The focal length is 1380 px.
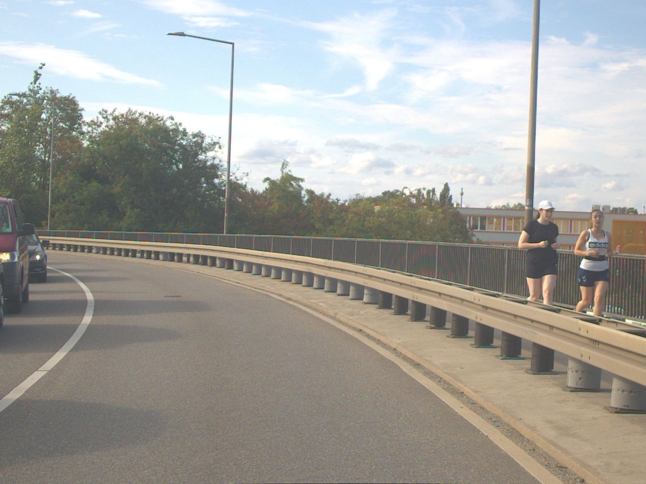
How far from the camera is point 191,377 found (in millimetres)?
13545

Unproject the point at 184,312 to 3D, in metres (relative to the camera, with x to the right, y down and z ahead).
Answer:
(-2.26, 1.14, 22.52)

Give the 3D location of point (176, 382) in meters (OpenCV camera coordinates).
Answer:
(-1.38, 1.32, 13.08)

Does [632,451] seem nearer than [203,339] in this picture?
Yes

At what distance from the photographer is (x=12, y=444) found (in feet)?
31.5

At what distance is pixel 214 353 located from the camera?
15.9 m

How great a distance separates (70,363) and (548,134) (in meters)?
12.2

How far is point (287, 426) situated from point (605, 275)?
8.22 metres

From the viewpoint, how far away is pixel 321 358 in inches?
606

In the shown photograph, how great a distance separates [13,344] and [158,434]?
755 cm

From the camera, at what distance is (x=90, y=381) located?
13.1m

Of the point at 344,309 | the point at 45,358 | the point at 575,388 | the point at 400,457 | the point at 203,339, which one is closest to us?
the point at 400,457

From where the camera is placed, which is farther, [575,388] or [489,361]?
[489,361]

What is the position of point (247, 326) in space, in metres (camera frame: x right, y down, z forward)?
(-1.08, 1.20, 19.83)

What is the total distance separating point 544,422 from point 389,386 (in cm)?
287

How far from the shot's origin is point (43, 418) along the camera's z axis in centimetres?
1069

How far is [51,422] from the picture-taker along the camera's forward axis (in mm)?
10616

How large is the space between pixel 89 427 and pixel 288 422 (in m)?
1.49

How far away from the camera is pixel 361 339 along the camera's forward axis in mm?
17689

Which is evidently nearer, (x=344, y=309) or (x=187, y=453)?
(x=187, y=453)

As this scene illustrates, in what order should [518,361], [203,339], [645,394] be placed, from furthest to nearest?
[203,339] → [518,361] → [645,394]

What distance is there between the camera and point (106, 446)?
9499 mm

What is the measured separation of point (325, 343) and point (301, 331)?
1.82 m
